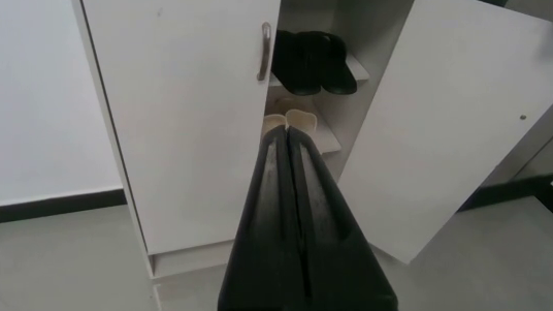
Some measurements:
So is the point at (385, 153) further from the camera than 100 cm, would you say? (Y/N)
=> N.
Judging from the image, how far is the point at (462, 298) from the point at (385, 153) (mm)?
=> 567
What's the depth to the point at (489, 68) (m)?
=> 0.508
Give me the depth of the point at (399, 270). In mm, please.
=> 976
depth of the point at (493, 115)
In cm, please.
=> 54.4
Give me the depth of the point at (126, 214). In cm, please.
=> 94.1
